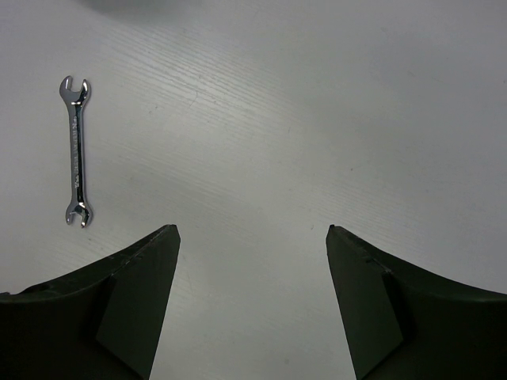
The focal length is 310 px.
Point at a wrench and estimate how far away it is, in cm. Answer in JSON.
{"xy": [74, 100], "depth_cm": 30.7}
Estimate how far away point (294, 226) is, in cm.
30.1
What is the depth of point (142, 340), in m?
0.102
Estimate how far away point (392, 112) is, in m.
0.301
